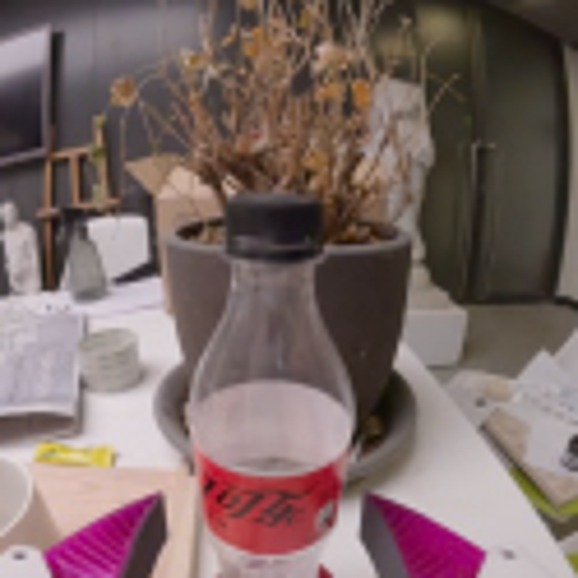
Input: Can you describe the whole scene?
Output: A bottle with a red label stands near the camera on a white table, with a large grey pot of dried brown stems right behind it. Papers, a small yellow packet, a stack of pale round items and part of a white cup are around it. In the background are a pale statue, a cardboard box, a wooden easel-like frame and dark walls.
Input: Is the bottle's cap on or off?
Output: The cap is on the bottle.
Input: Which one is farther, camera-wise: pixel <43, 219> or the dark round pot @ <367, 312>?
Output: pixel <43, 219>
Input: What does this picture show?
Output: A clear plastic bottle with a red label and a black cap stands on a cluttered white table in front of a potted dried plant, with magenta and grey gripper fingers at the bottom edge.
